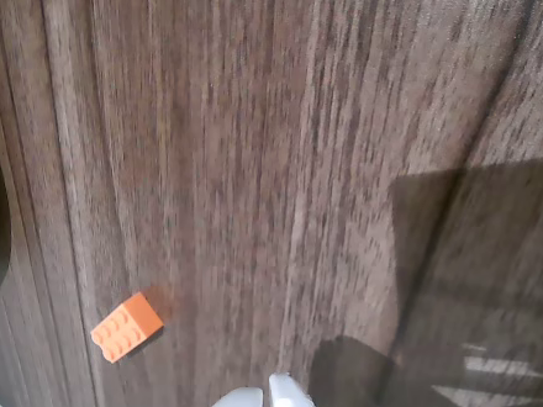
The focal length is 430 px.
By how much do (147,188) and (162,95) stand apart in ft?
0.112

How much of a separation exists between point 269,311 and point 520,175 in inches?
3.09

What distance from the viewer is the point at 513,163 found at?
0.095 meters

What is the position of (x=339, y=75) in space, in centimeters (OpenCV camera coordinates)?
(1.6, -3.0, 10.7)

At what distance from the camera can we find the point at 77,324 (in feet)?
0.681

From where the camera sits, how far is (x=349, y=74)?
106 millimetres

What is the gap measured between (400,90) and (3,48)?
0.522ft

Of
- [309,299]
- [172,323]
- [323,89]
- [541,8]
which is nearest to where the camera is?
[541,8]

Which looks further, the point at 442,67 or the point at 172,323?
the point at 172,323

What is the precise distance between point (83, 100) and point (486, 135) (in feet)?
0.425

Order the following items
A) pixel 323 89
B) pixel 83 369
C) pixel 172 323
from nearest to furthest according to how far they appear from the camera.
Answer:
pixel 323 89, pixel 172 323, pixel 83 369

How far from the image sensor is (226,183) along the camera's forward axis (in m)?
0.133

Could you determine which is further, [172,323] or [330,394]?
[172,323]

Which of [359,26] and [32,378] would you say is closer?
[359,26]

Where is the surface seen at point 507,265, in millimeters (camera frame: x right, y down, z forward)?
(51, 14, 101)

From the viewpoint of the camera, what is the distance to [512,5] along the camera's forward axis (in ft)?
0.289

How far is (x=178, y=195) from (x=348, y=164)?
0.200ft

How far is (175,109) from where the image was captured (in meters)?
0.135

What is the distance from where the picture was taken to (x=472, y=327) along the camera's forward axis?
4.28 inches

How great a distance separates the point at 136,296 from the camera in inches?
6.66

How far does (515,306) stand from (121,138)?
12.7cm

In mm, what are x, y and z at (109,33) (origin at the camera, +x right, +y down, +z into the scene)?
(-53, -55, 139)

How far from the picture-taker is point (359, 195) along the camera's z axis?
0.371 ft
